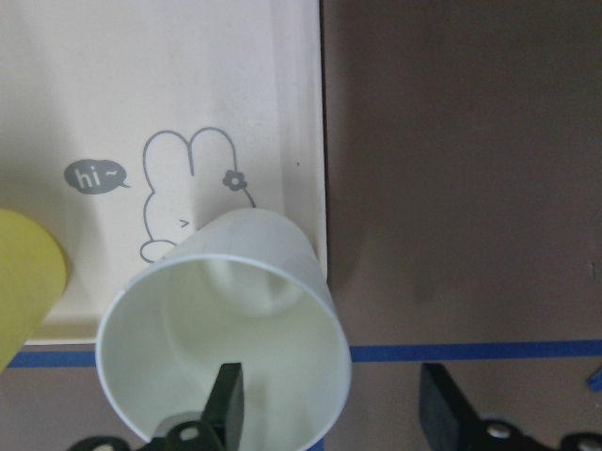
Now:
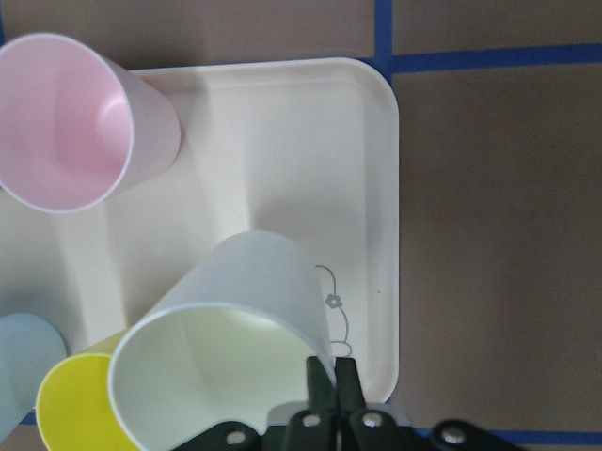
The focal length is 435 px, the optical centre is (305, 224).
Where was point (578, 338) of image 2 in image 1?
out of view
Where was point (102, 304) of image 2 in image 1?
out of view
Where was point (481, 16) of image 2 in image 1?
out of view
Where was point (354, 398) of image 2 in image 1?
on the gripper
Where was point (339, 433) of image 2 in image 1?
on the gripper
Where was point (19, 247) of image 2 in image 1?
out of view
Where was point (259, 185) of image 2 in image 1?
out of view
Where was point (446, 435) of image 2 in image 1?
on the gripper
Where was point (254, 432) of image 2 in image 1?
on the gripper
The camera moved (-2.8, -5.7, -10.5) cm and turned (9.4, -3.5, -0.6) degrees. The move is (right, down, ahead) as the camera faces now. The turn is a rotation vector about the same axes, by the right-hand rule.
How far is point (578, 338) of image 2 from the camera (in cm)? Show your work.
Match in image 1: out of view, so can't triangulate
Depth by eye ≈ 29.4 cm
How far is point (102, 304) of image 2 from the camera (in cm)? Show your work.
Match in image 1: out of view, so can't triangulate
Depth by eye ≈ 31.2 cm
